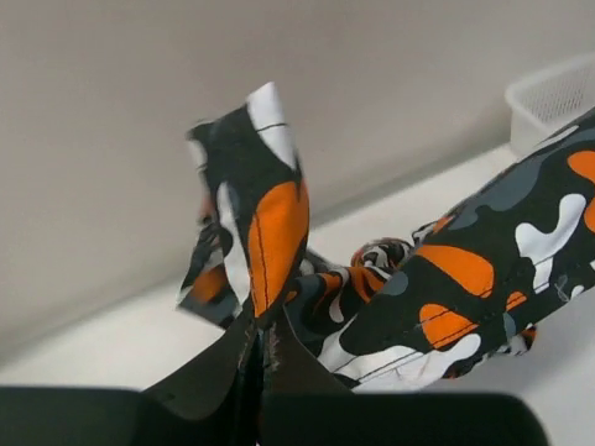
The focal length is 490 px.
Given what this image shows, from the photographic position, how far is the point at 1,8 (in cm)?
33.9

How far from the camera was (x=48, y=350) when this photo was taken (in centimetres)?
62.6

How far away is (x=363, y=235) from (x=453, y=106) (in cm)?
23.2

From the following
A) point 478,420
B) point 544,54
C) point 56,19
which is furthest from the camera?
point 544,54

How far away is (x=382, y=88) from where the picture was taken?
0.623 m

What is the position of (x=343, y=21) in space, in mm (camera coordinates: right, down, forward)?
(46, -206, 513)

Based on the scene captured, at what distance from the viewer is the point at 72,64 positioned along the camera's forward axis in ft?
1.292

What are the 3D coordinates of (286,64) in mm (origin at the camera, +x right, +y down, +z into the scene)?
(-13, -162, 514)

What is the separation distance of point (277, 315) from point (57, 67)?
0.356m

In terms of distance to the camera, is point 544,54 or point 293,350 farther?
point 544,54

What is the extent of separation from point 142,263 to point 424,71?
440 millimetres

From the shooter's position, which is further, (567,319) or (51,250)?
(567,319)

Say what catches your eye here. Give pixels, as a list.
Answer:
- white mesh basket [567,89]

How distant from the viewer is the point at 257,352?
0.321 feet

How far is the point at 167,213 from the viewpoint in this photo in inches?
22.73

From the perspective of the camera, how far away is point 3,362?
0.606 m

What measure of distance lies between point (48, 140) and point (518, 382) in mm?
595

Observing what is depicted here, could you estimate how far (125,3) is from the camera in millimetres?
383
